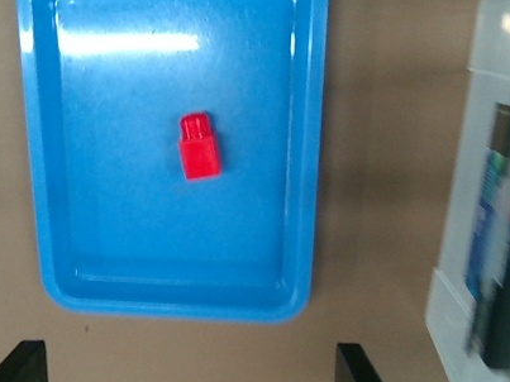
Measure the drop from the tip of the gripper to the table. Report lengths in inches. 12.4 inches
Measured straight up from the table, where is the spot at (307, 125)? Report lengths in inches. 1.1 inches
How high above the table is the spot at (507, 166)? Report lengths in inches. 6.2 inches
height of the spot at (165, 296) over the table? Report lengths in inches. 0.6 inches
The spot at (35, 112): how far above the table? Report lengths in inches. 1.0 inches
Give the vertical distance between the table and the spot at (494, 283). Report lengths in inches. 6.5 inches
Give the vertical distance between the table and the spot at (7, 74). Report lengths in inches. 0.0 inches
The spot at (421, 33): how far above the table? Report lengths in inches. 0.0 inches
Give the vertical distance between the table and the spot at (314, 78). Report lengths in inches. 1.0 inches
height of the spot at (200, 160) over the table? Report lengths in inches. 1.1 inches
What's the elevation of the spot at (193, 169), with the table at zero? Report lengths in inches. 1.2 inches
